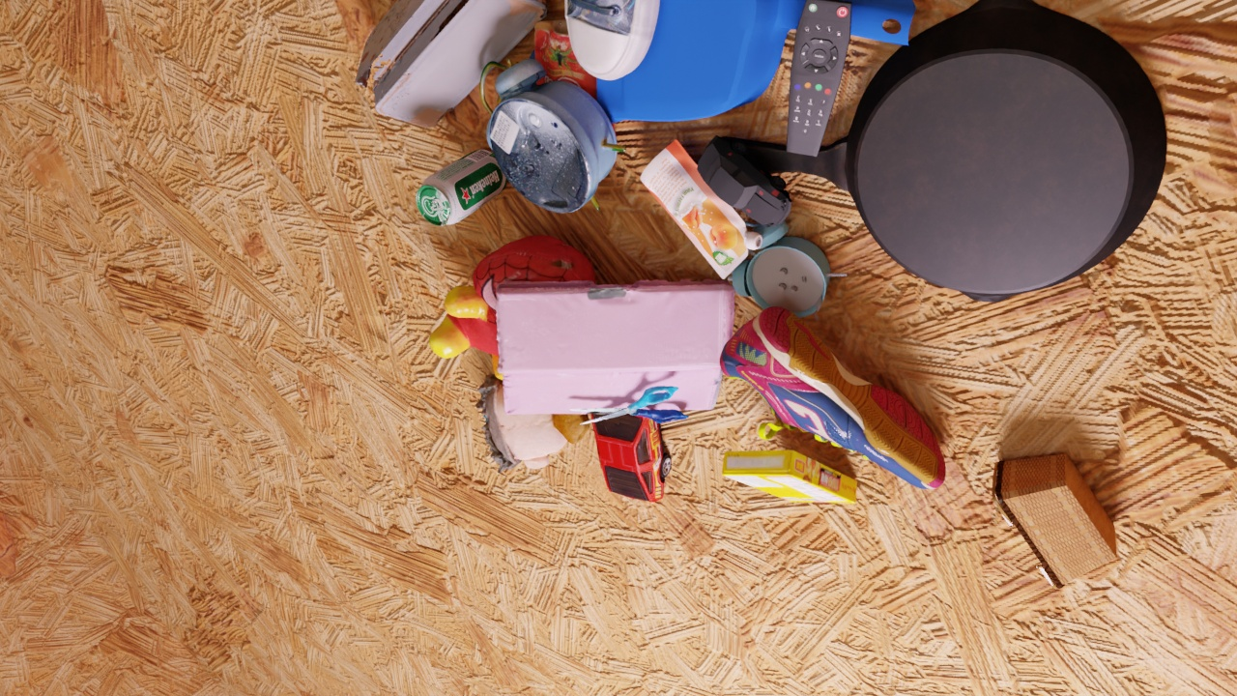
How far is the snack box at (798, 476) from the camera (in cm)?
88.4
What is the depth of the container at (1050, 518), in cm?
79.3
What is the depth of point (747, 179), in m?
0.741
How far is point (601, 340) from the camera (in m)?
0.860
